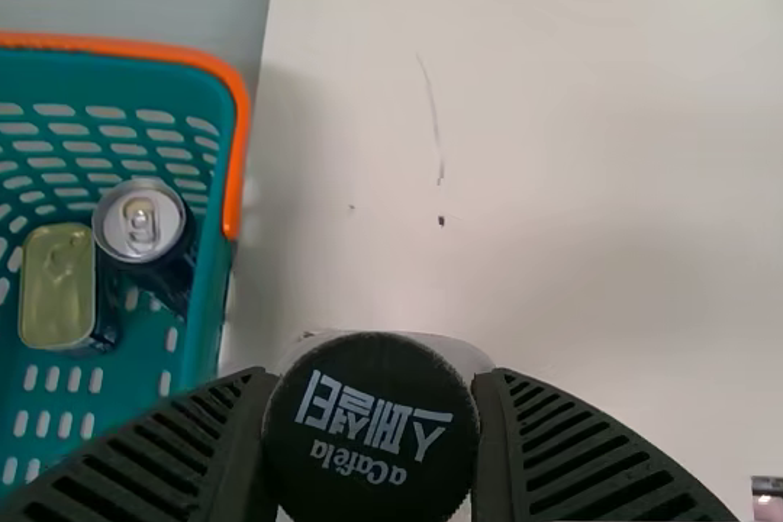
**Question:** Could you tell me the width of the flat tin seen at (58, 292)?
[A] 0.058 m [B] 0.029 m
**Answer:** A

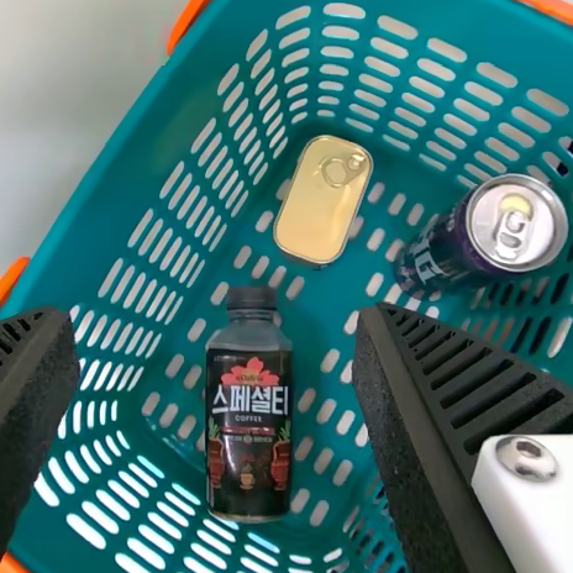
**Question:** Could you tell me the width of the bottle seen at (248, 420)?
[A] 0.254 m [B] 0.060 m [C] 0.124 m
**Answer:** B

